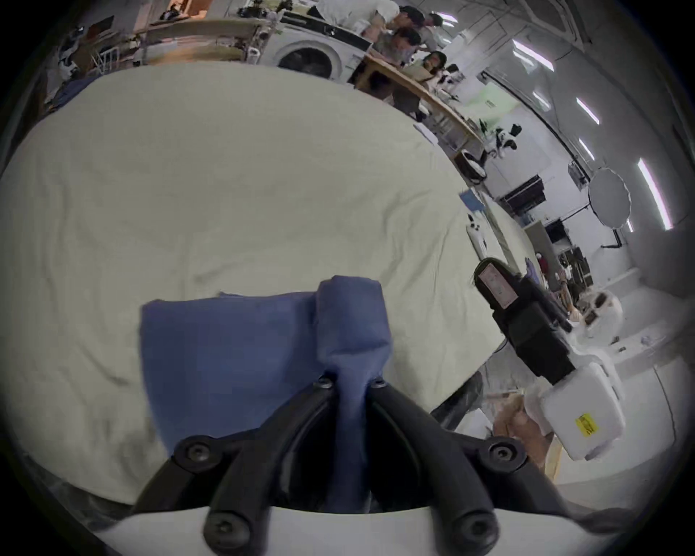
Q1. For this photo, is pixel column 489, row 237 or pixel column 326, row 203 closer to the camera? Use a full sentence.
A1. Between pixel column 489, row 237 and pixel column 326, row 203, the lens is nearest to pixel column 326, row 203.

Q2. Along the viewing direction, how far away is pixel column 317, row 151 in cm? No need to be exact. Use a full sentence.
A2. The distance from the camera to pixel column 317, row 151 is 33 cm.

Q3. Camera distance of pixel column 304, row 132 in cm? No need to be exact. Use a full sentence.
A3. The estimated depth of pixel column 304, row 132 from the camera is 34 cm.

